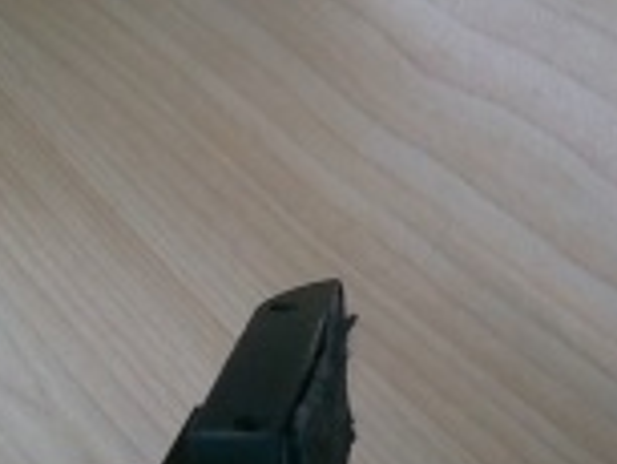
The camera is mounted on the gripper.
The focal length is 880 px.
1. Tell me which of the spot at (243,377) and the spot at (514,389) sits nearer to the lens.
the spot at (243,377)
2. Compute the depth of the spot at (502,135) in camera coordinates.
approx. 18.3 centimetres
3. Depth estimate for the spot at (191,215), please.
approx. 19.3 centimetres
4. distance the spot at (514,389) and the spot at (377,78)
approx. 7.3 centimetres
